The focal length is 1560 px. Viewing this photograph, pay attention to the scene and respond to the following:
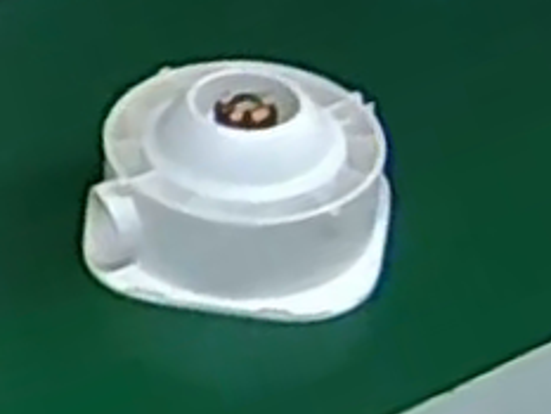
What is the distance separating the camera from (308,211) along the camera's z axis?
68.1cm

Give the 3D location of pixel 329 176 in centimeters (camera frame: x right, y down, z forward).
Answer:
(2.4, -1.4, 70.0)

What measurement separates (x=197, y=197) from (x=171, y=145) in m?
0.037

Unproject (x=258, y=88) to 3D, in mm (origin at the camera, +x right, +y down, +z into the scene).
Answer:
(-8, -54, 713)

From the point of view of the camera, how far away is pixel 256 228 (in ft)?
2.190

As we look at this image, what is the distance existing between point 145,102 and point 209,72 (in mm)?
38

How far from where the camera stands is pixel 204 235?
2.222ft

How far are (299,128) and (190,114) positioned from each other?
5.1cm

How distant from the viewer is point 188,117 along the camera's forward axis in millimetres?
708

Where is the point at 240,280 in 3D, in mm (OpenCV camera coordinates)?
(-16, 32, 681)

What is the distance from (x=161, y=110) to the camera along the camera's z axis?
72.1 centimetres

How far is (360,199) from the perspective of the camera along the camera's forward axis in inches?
27.63

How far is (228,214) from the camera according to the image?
67.3cm

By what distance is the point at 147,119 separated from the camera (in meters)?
0.723

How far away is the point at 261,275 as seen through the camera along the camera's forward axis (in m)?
0.678
